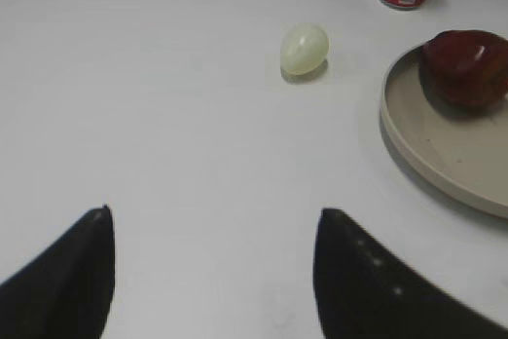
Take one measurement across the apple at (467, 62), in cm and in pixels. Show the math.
Actual size ≈ 6.6 cm
Edges: (467, 30), (467, 109)
Size in pixels = 109 − 30 = 79 px
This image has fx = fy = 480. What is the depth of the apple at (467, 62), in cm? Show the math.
Distance = focal length × actual size ÷ size in pixels = 480 × 6.6 ÷ 79 = 40.1 cm
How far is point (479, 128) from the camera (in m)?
0.408
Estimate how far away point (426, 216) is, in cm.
35.9
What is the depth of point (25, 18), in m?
0.567
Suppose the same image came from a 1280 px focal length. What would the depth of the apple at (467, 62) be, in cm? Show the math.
Distance = focal length × actual size ÷ size in pixels = 1280 × 6.6 ÷ 79 = 106.9 cm
